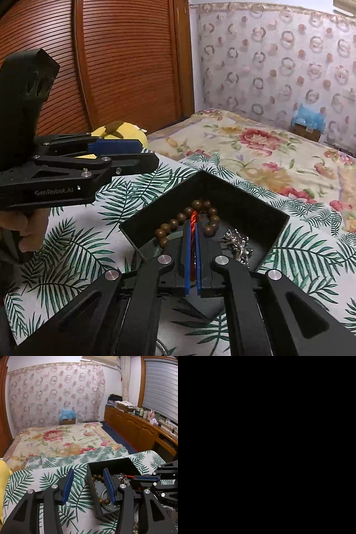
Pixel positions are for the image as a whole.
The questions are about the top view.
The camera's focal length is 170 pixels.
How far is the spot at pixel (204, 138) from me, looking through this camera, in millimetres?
993 millimetres
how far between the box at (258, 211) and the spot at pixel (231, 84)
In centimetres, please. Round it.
203 centimetres
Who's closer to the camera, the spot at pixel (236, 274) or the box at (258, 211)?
The spot at pixel (236, 274)
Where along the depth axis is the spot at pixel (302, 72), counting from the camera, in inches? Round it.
44 inches
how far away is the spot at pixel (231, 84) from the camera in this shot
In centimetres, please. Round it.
174 centimetres
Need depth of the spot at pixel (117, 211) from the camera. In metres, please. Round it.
0.26 metres
